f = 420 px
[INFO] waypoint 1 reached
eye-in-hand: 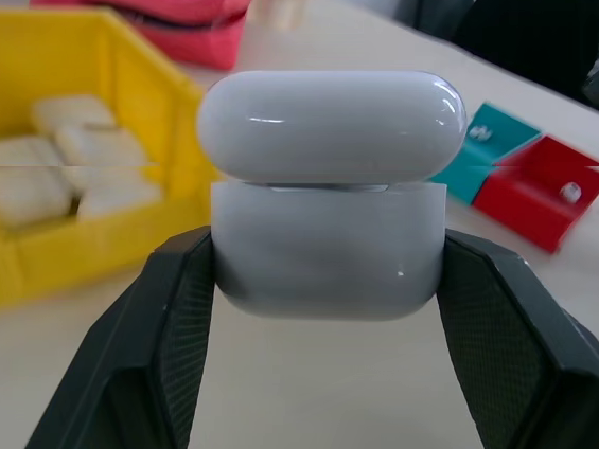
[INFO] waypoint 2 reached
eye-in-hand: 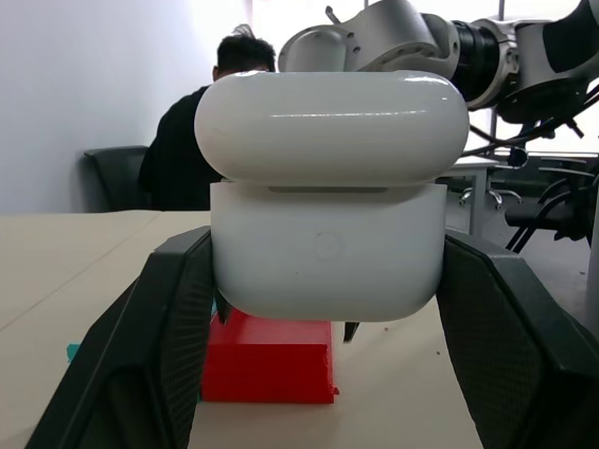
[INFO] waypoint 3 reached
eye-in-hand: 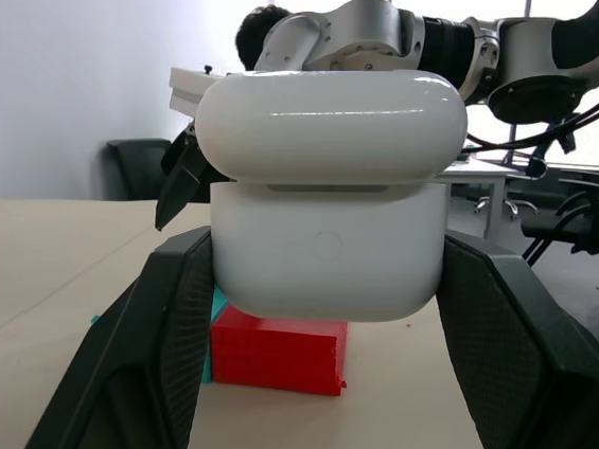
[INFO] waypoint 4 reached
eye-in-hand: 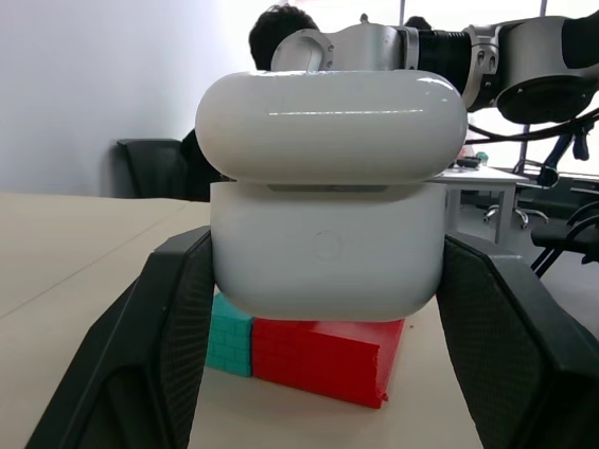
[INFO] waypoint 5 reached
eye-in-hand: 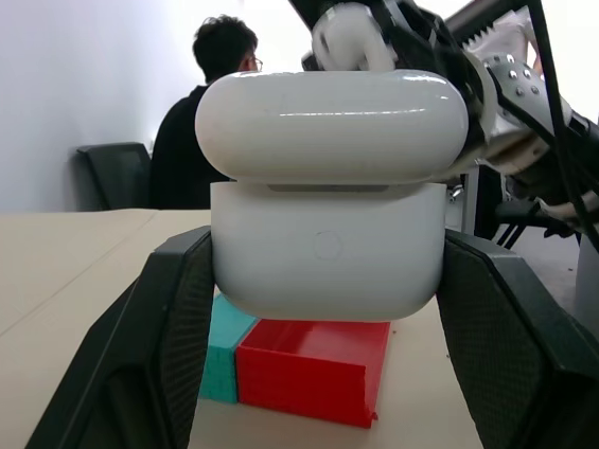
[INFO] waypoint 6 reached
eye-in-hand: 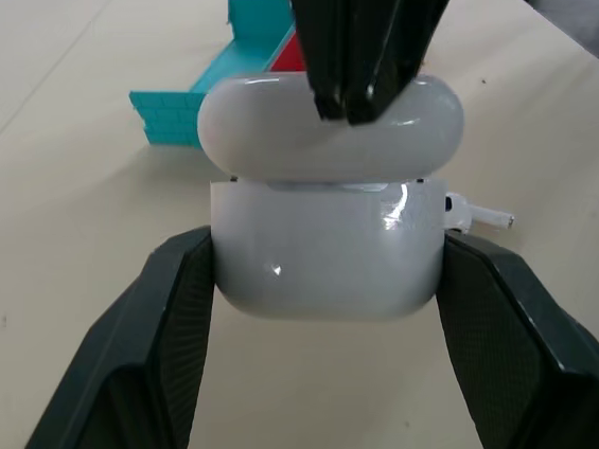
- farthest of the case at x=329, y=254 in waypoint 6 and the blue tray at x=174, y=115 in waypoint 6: the blue tray
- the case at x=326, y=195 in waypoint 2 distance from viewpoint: 0.085 m
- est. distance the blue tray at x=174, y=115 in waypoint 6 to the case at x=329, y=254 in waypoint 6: 0.206 m
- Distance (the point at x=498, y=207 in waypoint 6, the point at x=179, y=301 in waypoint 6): 0.178 m
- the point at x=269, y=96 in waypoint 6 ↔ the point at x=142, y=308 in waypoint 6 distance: 0.043 m
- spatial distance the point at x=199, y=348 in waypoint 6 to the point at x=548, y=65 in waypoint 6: 0.338 m
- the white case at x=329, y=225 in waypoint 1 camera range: 0.085 m
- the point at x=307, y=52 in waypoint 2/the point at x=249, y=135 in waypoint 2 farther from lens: the point at x=307, y=52 in waypoint 2
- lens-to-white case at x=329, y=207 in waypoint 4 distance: 0.086 m
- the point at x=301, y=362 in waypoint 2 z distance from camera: 0.219 m
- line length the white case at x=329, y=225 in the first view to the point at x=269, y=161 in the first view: 0.018 m
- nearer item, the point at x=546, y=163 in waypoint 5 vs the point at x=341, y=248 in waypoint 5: the point at x=341, y=248 in waypoint 5
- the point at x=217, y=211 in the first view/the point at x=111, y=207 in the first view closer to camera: the point at x=217, y=211 in the first view
